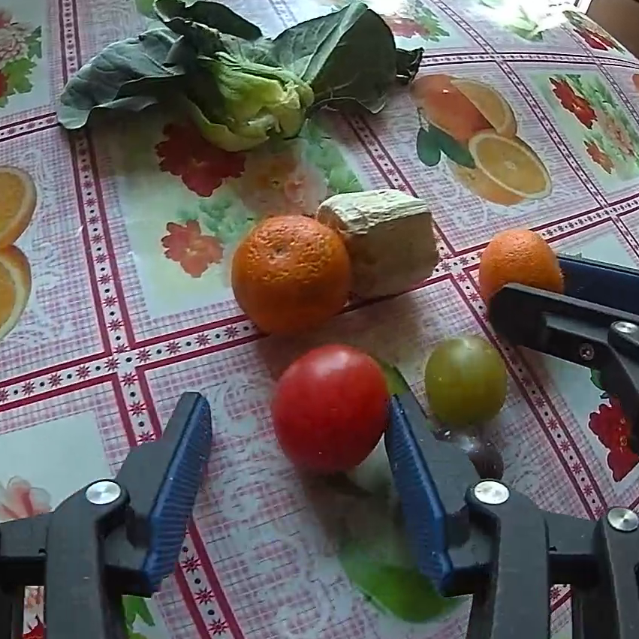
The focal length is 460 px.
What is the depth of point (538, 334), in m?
0.131
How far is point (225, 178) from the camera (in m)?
0.179
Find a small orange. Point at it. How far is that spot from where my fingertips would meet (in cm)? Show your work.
Where the fingertips would meet: pixel (294, 405), depth ≈ 13.1 cm
Small orange: pixel (291, 269), depth ≈ 12.6 cm
Forward = object depth - fingertip depth = 12.6 - 13.1 = -0.5 cm
Right of the fingertips ≈ -0.1 cm
Down from the fingertips ≈ -3.9 cm
Distance = √(forward² + right² + down²) = √((-0.5)² + (-0.1)² + (-3.9)²) = 3.9 cm
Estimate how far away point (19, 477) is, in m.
0.107
